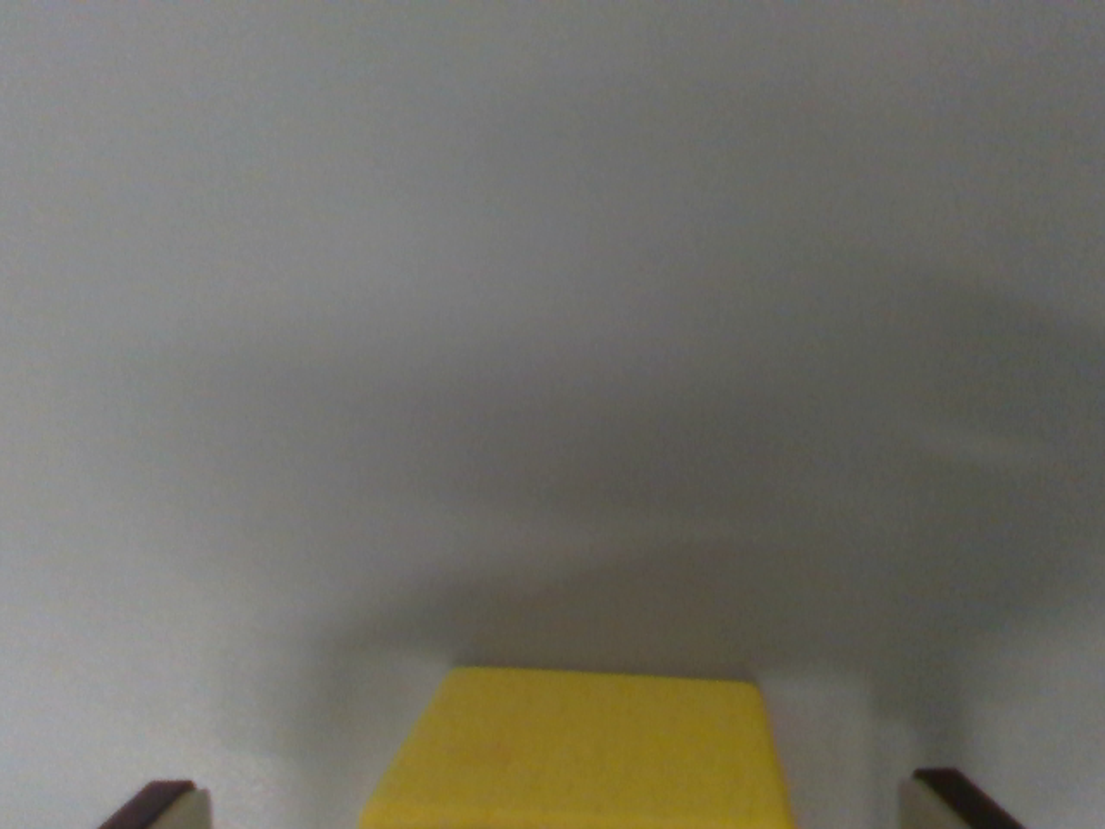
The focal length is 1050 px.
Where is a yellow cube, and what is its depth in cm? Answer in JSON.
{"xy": [511, 750], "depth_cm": 12.2}
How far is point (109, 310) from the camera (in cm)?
14.6
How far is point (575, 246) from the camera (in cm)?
14.0
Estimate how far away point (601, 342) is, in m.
0.141
